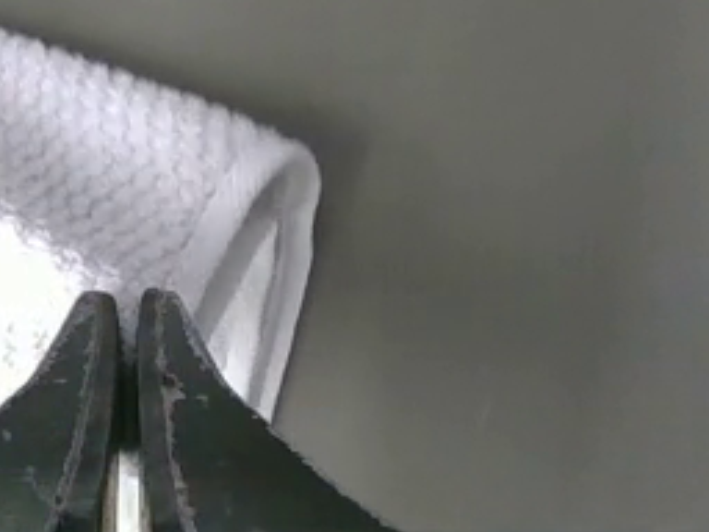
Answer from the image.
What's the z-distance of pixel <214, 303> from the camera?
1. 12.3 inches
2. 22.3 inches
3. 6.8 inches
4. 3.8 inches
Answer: 3. 6.8 inches
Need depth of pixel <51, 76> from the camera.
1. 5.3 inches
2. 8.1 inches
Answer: 2. 8.1 inches
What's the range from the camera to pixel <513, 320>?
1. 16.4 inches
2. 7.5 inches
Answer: 2. 7.5 inches
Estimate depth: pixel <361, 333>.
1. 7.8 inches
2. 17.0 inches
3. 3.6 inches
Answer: 1. 7.8 inches
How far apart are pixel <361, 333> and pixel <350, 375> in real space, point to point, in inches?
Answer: 0.3 inches
